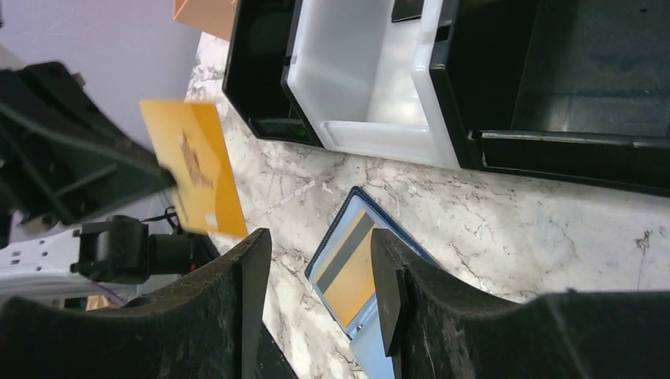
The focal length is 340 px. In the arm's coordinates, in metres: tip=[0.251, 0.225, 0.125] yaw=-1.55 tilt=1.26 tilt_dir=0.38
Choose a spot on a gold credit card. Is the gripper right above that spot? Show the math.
Gold credit card: at (182, 122)
Spot straight below the gripper: (453, 244)
Error right in the image ≈ -0.064 m
Error up in the image ≈ 0.060 m
Image right, in the arm's axes = (cos(yaw), sin(yaw)) = (cos(-1.55), sin(-1.55)) = (0.021, -1.000)
Image up, in the arm's axes = (-sin(yaw), cos(yaw)) = (1.000, 0.021)
Move = error right × image right + error up × image up = -0.064 × (0.021, -1.000) + 0.060 × (1.000, 0.021) = (0.059, 0.065) m
Target = tip + move = (0.251, 0.225) + (0.059, 0.065) = (0.310, 0.290) m
Length of the move = √(0.059² + 0.065²) = 0.088 m
Lined up (within 0.02 m)? 0.088 ≥ 0.02, so no
